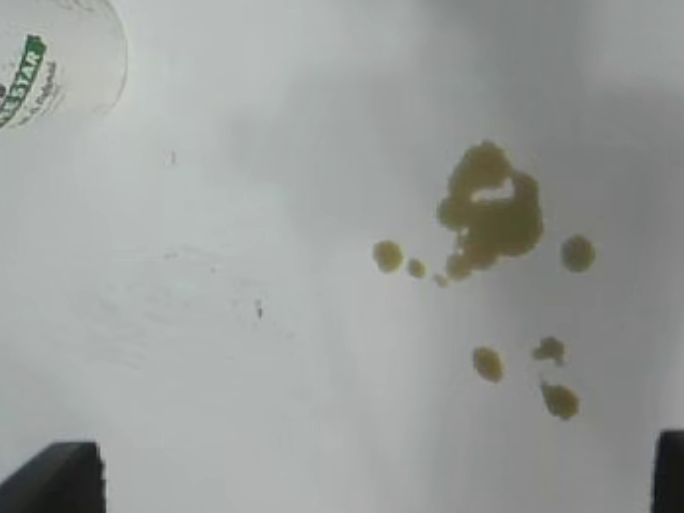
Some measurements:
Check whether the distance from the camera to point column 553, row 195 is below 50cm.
yes
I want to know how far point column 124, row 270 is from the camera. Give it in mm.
445mm
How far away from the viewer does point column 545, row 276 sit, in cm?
32.4cm
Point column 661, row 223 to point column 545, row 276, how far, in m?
0.042m
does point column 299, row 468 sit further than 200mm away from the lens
yes
